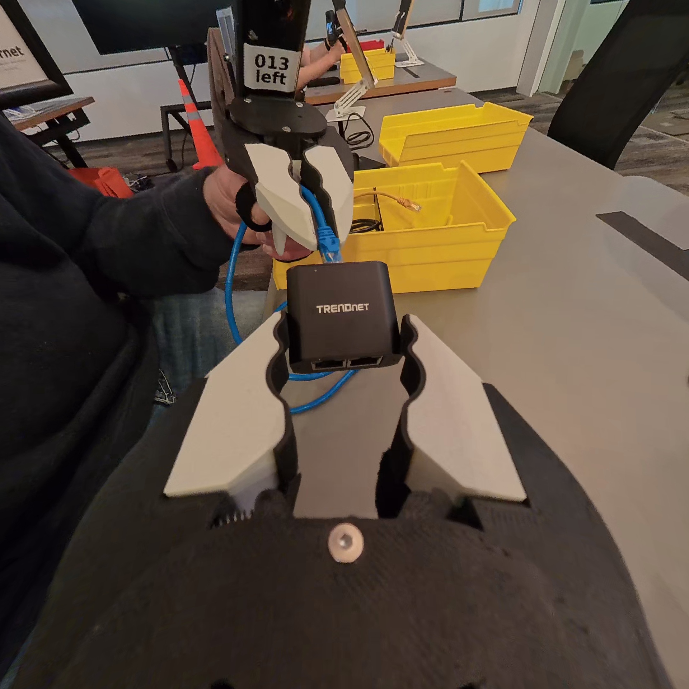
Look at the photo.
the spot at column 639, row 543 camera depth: 21.0 cm
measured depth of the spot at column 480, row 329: 35.9 cm
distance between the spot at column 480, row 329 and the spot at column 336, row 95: 165.4 cm
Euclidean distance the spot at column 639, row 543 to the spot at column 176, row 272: 49.3 cm
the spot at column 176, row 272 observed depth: 34.4 cm
